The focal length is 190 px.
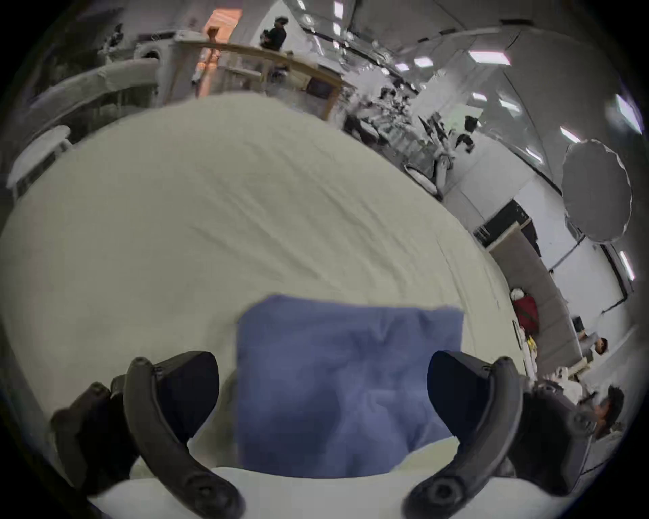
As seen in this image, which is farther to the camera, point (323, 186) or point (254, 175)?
point (323, 186)

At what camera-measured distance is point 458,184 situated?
8.996 feet

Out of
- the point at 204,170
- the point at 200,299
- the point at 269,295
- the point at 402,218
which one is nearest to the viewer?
the point at 200,299

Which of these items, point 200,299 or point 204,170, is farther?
point 204,170

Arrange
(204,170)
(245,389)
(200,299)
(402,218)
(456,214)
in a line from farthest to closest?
1. (456,214)
2. (402,218)
3. (204,170)
4. (200,299)
5. (245,389)

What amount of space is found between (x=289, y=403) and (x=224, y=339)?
0.239 feet

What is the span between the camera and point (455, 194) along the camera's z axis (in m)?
2.802

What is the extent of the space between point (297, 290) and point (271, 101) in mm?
974

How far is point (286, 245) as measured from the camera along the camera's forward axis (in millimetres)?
225

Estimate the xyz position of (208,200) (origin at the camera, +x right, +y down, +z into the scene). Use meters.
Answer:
(-0.145, -0.074, 0.203)

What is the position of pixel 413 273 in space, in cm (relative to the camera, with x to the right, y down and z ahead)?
(16.4, 2.6, 33.2)

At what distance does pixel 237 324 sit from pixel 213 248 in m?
0.082

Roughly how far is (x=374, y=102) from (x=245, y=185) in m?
3.839

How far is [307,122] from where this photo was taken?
673 millimetres

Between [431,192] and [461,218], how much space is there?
95.9 cm

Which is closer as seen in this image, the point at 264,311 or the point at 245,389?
the point at 245,389

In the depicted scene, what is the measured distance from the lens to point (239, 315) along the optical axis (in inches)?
5.99

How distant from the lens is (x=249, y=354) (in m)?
0.135

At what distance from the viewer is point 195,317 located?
0.130m

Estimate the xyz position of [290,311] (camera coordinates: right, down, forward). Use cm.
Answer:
(-3.2, 4.8, 17.6)

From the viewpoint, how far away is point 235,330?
0.467 ft

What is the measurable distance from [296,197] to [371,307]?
200mm

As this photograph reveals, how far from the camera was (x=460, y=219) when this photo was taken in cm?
269.0
